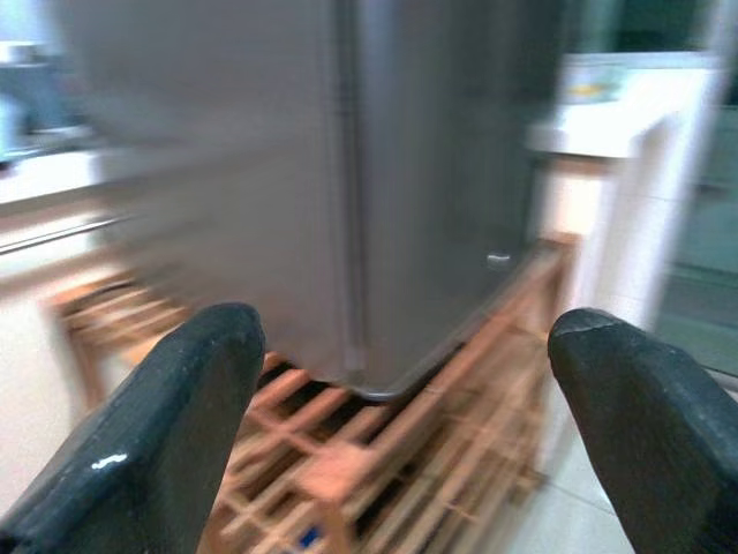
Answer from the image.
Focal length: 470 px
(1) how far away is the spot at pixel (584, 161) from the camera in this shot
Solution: Roughly 67.0 centimeters from the viewpoint.
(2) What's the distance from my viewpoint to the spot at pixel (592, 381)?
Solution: The spot at pixel (592, 381) sits about 8.5 centimeters away.
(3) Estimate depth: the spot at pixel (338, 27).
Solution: Somewhere near 24.8 centimeters.
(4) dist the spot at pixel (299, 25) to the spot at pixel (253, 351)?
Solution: Approximately 22.0 centimeters.
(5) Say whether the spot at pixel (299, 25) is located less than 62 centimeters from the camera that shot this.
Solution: yes
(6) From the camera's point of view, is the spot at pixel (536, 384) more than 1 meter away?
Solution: no
